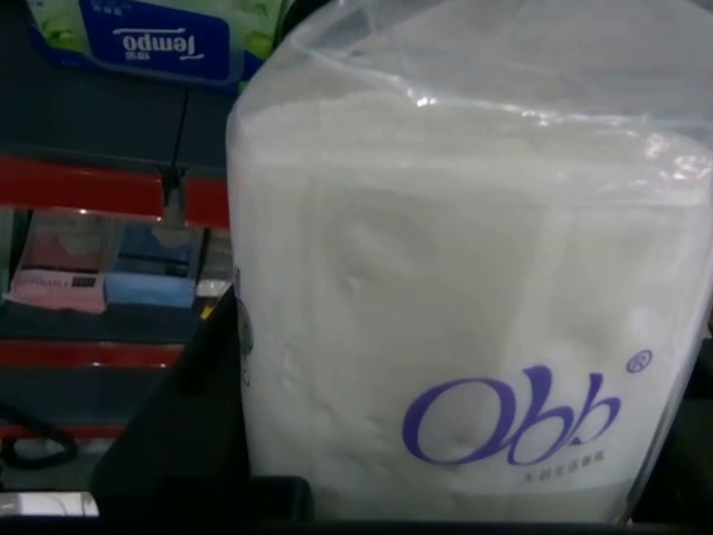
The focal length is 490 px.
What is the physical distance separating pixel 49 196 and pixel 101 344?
1.300 ft

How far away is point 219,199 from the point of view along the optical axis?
1.231ft

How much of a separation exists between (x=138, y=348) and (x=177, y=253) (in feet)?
0.482

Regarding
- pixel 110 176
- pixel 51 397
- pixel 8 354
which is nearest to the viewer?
pixel 110 176

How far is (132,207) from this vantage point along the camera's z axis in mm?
375

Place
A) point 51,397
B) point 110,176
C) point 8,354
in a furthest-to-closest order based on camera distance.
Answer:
point 51,397, point 8,354, point 110,176

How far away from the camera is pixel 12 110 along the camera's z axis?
14.29 inches

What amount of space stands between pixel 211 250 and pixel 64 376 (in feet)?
1.627

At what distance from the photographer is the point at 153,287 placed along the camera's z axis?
0.715 meters

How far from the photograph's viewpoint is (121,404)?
0.995 m

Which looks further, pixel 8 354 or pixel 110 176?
pixel 8 354

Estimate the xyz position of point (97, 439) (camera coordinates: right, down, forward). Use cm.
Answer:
(-51.6, 34.3, 99.8)

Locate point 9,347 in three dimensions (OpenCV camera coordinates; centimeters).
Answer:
(-46.9, 10.8, 68.5)

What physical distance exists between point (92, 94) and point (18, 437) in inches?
34.57

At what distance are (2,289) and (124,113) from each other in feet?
1.461

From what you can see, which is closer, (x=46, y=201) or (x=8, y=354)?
(x=46, y=201)

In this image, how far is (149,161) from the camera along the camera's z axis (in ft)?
1.207

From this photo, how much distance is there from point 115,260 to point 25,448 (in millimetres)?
561

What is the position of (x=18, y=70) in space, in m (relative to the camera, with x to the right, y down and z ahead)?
(-0.253, -0.148, 0.378)

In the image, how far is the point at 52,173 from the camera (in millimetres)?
359

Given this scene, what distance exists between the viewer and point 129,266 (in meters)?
0.712

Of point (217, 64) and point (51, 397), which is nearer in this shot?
point (217, 64)

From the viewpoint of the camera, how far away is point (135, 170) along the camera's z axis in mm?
366
